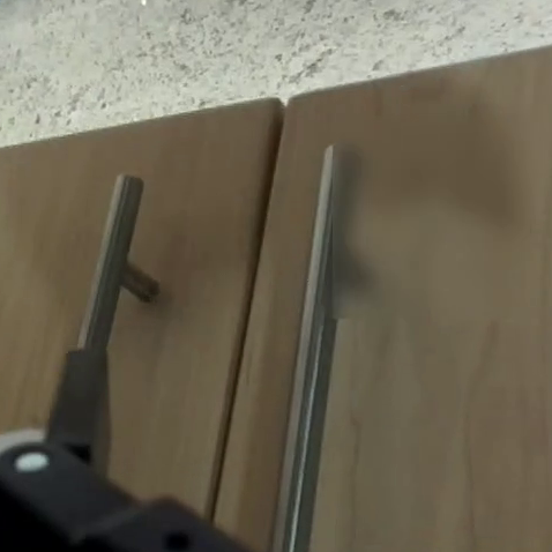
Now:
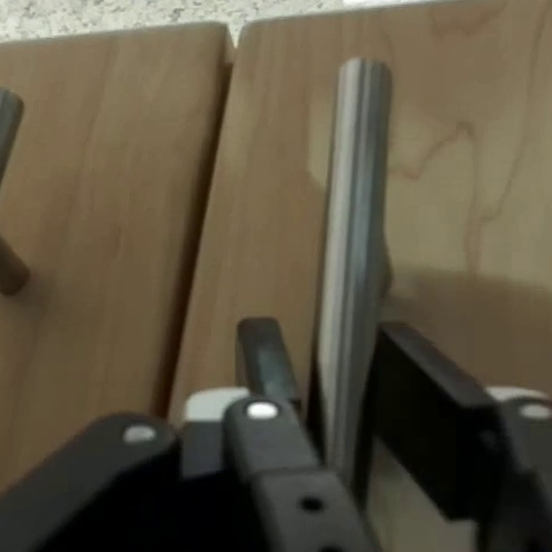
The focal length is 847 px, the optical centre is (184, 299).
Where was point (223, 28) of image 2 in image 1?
[276, 98]
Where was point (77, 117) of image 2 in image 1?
[184, 175]
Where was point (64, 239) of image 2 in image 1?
[177, 261]
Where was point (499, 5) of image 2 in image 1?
[454, 74]
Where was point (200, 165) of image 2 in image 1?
[259, 206]
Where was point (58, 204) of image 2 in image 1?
[173, 238]
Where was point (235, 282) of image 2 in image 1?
[278, 285]
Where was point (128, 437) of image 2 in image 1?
on the gripper
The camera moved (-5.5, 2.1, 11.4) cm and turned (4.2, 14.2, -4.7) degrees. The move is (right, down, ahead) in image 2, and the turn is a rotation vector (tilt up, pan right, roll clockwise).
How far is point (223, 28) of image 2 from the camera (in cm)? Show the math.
Same point in image 1: (276, 98)
Lens distortion: small
Corrected for the turn = (276, 98) rotated by (-4.2, -14.2, 4.7) degrees = (79, 162)
Shift in x = 79 − 223 = -144 px
Pixels from centre = 79 − 184 = -105 px
Depth = (focal length × move right − pixels from centre × move ahead) / shift = (847 × (-5.5) − (-105) × 11.4) / (-144) = (-4658.5 − (-1197)) / (-144) = -3461.5 / (-144) = 24.0 cm
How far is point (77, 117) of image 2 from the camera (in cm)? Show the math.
Same point in image 1: (184, 175)
Lens distortion: small
Corrected for the turn = (184, 175) rotated by (-4.2, -14.2, 4.7) degrees = (-21, 227)
Shift in y = 227 − 117 = 110 px
Pixels from centre = 227 − 299 = -72 px
Depth = (focal length × move down − pixels from centre × move ahead) / shift = (847 × 2.1 − (-72) × 11.4) / 110 = (1778.7 − (-820.8)) / 110 = 2599.5 / 110 = 23.6 cm
